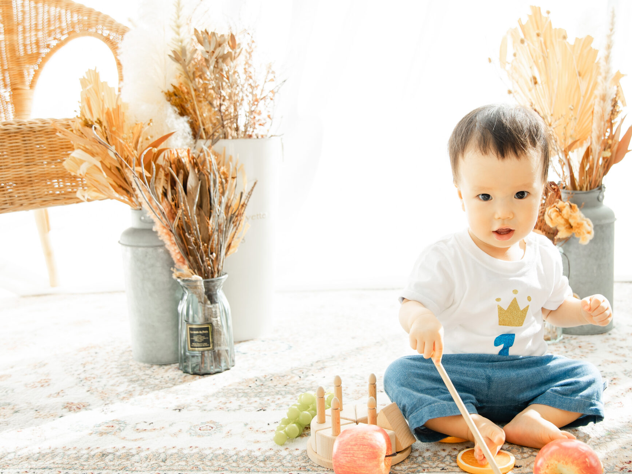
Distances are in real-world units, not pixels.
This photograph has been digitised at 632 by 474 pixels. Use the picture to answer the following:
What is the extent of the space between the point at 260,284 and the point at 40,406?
593 mm

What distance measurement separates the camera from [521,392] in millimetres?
1282

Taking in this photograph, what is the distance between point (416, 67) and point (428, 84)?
77 millimetres

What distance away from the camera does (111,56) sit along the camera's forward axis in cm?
261

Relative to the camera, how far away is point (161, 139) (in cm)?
157

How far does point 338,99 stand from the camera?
8.09 feet

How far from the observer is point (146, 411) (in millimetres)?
1473

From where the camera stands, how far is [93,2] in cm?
254

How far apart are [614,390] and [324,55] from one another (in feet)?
4.92

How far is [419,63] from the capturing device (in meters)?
2.38

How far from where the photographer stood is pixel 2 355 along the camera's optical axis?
1870mm

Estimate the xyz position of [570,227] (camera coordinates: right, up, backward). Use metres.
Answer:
(0.64, 0.03, -1.72)

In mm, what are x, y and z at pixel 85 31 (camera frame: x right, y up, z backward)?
(-669, 601, -2104)

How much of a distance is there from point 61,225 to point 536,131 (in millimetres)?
1996

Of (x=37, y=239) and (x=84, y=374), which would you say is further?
(x=37, y=239)

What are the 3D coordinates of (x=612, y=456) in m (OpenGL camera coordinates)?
(0.51, -0.38, -1.17)

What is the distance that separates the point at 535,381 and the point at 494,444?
185mm

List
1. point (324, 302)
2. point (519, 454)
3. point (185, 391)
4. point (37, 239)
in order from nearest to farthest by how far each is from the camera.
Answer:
1. point (519, 454)
2. point (185, 391)
3. point (324, 302)
4. point (37, 239)

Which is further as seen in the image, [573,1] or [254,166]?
[573,1]

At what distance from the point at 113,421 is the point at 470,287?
755 mm

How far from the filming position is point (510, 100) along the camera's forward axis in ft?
7.66

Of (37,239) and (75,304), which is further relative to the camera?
(37,239)

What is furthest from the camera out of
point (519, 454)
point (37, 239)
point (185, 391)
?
point (37, 239)
